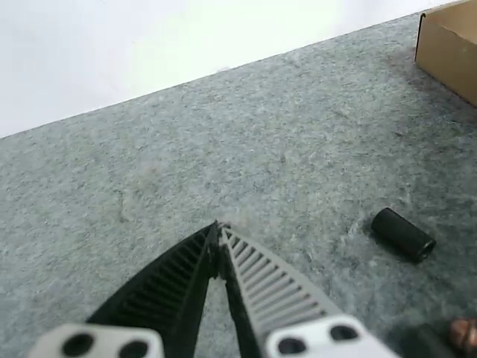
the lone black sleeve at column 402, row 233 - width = 1.9cm.
